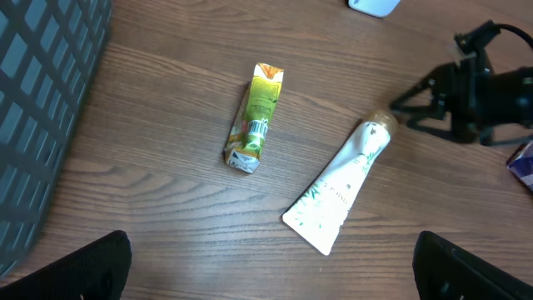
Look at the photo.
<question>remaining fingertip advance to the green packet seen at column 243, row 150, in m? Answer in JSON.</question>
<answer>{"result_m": 0.207}</answer>
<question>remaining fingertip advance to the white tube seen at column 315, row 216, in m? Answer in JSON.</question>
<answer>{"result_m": 0.208}</answer>
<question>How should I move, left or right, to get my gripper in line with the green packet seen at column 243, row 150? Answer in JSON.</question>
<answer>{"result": "left"}</answer>
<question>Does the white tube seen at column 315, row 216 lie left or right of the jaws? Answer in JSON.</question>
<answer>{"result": "right"}</answer>
